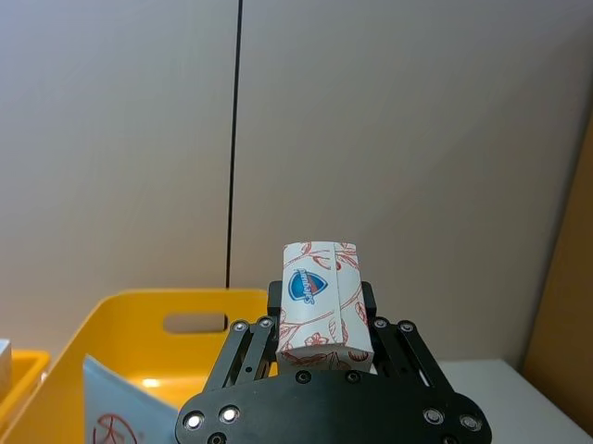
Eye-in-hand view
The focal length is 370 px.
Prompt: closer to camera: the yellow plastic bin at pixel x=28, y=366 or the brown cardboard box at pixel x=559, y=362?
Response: The yellow plastic bin

